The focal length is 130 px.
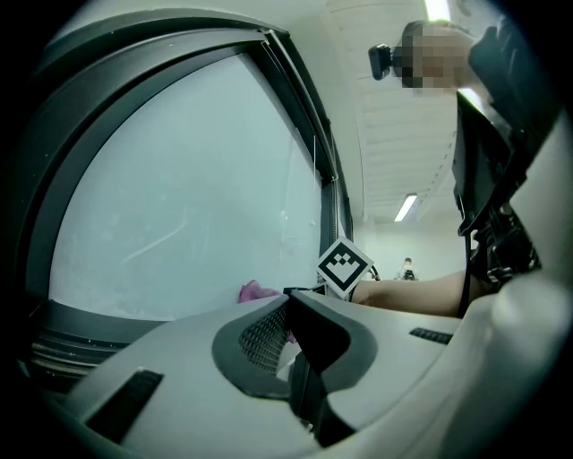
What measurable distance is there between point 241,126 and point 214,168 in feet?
0.465

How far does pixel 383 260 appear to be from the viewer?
10.415 ft

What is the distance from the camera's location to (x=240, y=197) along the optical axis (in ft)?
0.846

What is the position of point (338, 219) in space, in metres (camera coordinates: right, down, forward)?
(0.316, -0.062, 0.804)

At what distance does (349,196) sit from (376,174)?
2.144 ft

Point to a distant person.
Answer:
[409,268]

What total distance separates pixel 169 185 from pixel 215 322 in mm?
182

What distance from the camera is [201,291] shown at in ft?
0.563

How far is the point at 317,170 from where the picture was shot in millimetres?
774

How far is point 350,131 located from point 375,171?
45.05 inches

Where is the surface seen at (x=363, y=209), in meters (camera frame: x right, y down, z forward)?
(1.711, -0.453, 2.826)

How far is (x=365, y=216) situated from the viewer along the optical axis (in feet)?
10.415

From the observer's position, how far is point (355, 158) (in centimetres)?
162.2

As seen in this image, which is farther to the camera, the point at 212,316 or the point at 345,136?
the point at 345,136

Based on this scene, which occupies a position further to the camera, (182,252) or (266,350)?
(182,252)

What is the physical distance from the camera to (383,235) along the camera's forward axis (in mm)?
3364

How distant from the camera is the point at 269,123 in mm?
360

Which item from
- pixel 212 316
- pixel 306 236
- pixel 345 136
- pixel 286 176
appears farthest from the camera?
pixel 345 136
